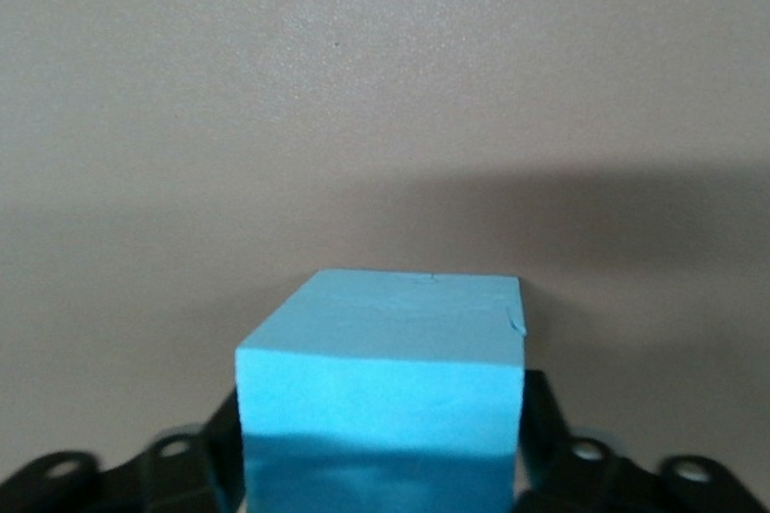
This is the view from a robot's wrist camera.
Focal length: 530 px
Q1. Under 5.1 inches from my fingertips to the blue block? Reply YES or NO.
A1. YES

